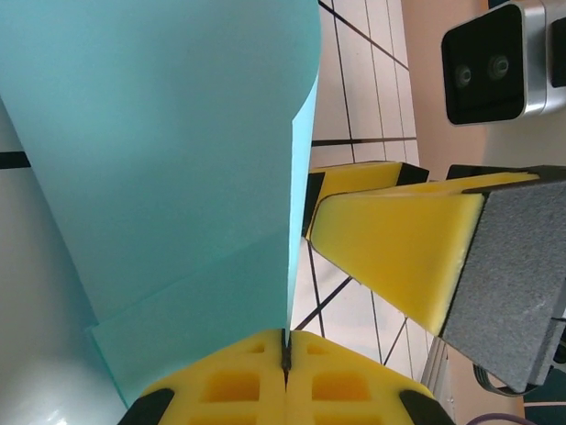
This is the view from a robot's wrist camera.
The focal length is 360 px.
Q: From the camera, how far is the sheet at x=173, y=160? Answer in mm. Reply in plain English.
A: About 85 millimetres.
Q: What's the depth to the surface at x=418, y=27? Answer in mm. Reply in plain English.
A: 570 millimetres, roughly.
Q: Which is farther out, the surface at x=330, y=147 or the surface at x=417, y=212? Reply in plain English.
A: My answer is the surface at x=330, y=147.
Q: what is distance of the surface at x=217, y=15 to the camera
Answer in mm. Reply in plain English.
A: The surface at x=217, y=15 sits about 77 millimetres away.
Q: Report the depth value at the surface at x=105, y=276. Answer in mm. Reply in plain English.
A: Somewhere near 94 millimetres.
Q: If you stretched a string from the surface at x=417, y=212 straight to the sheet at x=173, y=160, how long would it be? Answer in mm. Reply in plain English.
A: Close to 58 millimetres.
